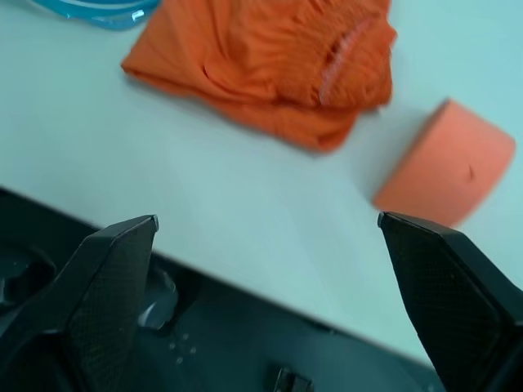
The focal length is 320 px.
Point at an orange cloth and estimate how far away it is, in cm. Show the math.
Pixel: (292, 69)
Endpoints: (132, 75), (390, 75)
Span in the image = 390 - 132 = 258 px
Real span ≈ 18.7 cm
Distance = focal length · real span / span in the image = 320 · 18.7 / 258 = 23.2 cm
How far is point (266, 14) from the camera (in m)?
0.23
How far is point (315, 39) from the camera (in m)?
0.22
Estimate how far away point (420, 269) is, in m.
0.08
